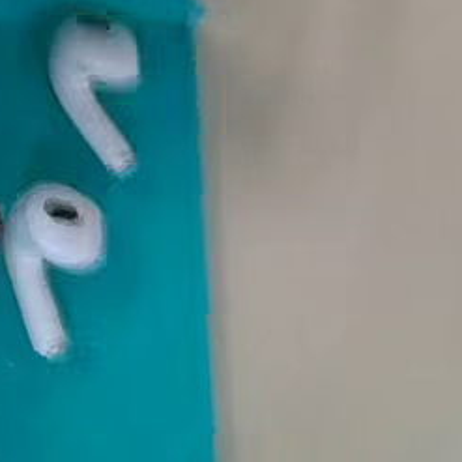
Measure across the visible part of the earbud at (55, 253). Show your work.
Real span ≈ 3.7 cm
Opposite edges: (55, 184), (55, 358)
Span in the image = 358 - 184 = 174 px
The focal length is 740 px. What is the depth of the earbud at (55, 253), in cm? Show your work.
Depth = focal length × real span / span in the image = 740 × 3.7 / 174 = 15.7 cm
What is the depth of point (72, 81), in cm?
16.7
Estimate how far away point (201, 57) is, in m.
0.189
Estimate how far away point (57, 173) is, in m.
0.172
